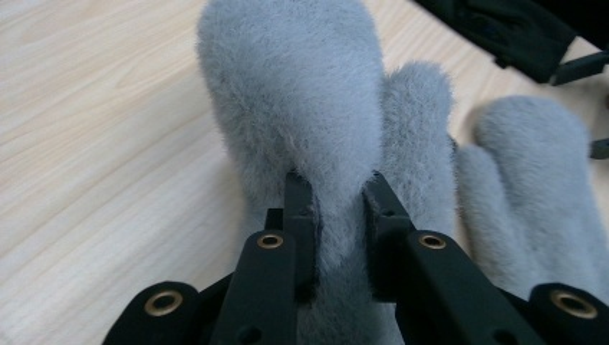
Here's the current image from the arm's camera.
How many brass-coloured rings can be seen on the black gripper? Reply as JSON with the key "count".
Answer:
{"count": 4}
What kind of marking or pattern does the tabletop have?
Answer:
Pale wood grain
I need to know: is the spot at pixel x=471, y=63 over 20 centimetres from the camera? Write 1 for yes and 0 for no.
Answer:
1
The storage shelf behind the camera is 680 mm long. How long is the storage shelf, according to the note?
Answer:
680 mm
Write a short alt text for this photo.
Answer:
Black gripper holding a fluffy grey mitten
